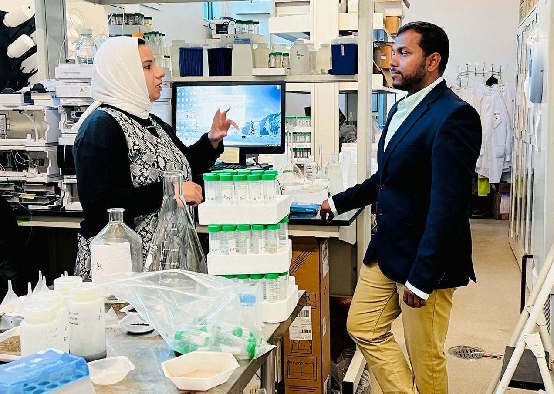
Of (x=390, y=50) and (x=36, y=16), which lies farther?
(x=390, y=50)

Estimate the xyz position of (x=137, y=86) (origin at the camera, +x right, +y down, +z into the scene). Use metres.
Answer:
(-0.50, -0.39, 2.21)

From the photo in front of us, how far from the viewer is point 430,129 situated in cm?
216

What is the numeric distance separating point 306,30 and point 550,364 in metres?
3.92

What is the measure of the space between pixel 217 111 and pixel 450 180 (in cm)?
104

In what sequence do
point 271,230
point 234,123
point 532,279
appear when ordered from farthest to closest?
point 532,279 → point 234,123 → point 271,230

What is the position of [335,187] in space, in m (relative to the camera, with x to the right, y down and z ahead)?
(0.32, -0.05, 3.34)

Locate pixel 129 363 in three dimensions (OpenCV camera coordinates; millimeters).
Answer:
(-309, 349, 1284)

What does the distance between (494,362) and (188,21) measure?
17.8 ft

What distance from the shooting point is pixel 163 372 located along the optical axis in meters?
1.28

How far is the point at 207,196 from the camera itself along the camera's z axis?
1.61 metres

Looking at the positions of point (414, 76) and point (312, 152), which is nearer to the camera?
point (414, 76)

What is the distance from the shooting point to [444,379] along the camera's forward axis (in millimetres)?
2337

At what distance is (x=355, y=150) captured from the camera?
13.1ft

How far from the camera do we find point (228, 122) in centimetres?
262

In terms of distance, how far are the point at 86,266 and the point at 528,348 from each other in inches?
60.8

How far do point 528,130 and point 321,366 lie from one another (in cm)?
261

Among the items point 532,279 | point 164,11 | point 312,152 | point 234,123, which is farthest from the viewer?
point 164,11

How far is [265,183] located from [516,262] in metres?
4.67

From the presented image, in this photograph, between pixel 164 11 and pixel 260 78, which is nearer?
pixel 260 78

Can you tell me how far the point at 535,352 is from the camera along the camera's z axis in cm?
205

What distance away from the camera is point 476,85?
26.1 feet

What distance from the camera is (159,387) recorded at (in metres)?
1.22
